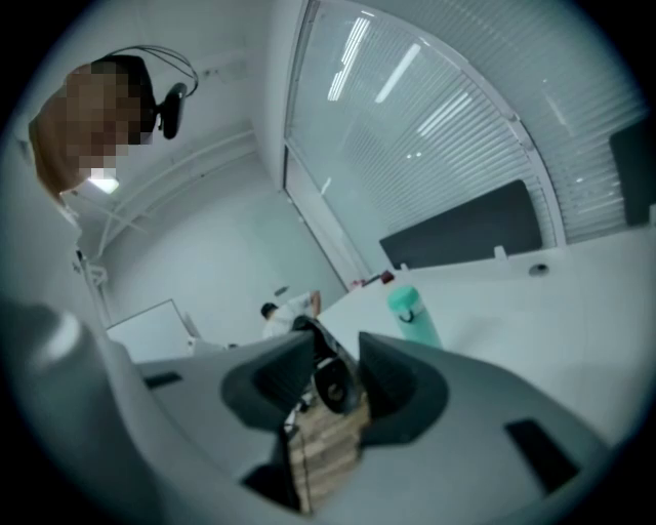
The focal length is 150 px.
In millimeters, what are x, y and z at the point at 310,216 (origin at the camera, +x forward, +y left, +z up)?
(2540, 347, 689)

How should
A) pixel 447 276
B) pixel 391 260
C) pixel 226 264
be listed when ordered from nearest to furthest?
pixel 447 276
pixel 391 260
pixel 226 264

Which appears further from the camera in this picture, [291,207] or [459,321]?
[291,207]

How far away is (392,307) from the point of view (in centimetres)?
25.0

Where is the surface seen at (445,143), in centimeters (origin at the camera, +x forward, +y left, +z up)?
(41.3, -42.8, 42.7)

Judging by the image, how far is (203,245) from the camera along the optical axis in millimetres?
2053

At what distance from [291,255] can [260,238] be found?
54.2cm

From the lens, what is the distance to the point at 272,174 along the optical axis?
7.594 ft

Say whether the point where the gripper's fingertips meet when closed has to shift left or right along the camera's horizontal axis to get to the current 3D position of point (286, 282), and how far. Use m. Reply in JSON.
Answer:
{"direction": "left", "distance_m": 0.651}

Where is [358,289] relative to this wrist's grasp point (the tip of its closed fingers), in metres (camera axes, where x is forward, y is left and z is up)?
(1.056, -0.221, -0.197)

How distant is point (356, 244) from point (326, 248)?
144.7 centimetres

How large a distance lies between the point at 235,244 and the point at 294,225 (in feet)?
3.248

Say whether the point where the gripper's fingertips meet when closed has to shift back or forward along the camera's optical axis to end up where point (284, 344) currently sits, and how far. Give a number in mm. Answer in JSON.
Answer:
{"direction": "back", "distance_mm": 20}

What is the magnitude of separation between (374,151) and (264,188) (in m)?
2.271

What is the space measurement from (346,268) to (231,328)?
7.306 feet

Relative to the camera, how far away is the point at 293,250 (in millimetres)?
2292

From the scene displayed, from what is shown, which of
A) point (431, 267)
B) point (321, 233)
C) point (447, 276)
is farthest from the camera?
point (321, 233)

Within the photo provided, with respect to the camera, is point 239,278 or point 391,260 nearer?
point 391,260

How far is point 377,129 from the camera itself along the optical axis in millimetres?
605

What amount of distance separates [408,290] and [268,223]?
2.352 m

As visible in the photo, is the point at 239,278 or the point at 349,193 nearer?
the point at 349,193

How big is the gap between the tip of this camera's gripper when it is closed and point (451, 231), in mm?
711

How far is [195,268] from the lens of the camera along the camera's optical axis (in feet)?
6.501

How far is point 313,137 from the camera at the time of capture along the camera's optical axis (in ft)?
3.378

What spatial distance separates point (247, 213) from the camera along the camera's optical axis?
218.5cm

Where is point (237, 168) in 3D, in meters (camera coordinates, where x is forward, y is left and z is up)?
(2.308, 1.689, 1.609)

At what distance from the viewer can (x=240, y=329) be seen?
2040mm
